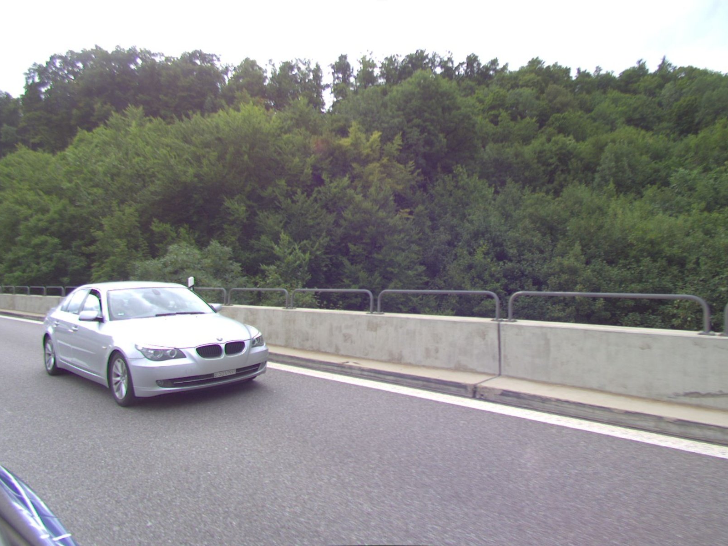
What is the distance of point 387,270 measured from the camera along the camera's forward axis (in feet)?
95.5

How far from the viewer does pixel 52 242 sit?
3006 centimetres

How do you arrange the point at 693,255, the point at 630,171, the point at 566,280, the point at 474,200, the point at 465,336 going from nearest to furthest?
the point at 465,336
the point at 566,280
the point at 693,255
the point at 474,200
the point at 630,171

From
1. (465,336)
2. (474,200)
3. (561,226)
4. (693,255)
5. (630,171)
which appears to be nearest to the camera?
(465,336)

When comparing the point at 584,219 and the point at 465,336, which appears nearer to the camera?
the point at 465,336

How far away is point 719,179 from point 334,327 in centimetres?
4398

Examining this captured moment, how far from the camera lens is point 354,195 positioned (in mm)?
32409

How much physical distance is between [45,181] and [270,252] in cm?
2784

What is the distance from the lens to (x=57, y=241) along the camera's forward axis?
30010 millimetres

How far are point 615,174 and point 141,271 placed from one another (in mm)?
49712

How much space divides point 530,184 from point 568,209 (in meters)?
19.0

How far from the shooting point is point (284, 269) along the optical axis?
22.3 meters

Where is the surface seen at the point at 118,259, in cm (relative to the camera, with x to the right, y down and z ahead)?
(-1277, -69, 2432)

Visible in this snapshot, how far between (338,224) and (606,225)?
17571 mm

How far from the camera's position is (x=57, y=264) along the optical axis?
1170 inches

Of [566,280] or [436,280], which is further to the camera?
[436,280]

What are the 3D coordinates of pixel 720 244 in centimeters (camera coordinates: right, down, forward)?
(2175, -171, 2663)

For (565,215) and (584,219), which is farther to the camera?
(565,215)

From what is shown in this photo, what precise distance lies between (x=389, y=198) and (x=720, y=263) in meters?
20.7

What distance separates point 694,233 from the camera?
108 ft

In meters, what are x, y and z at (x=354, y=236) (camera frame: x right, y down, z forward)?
(-0.55, -2.23, 28.66)

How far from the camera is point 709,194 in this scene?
1436 inches

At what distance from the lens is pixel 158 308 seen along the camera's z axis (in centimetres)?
856
